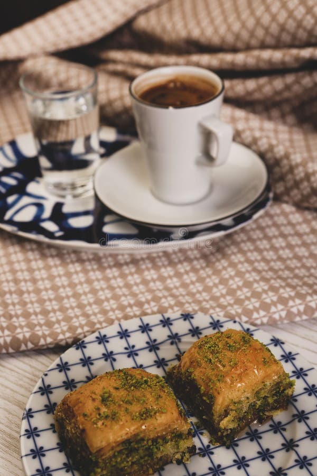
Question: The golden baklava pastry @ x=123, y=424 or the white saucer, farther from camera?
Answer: the white saucer

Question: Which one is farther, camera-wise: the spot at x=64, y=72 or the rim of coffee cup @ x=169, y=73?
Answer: the spot at x=64, y=72

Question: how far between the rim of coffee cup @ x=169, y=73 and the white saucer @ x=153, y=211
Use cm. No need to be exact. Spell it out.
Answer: nine centimetres

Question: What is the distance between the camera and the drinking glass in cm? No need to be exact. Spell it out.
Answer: fifty-three centimetres

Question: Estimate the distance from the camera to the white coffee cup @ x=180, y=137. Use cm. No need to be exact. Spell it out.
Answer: forty-eight centimetres

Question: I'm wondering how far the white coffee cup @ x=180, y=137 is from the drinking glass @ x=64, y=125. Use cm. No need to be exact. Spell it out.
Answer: nine centimetres

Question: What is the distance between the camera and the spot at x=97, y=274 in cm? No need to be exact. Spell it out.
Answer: forty-eight centimetres

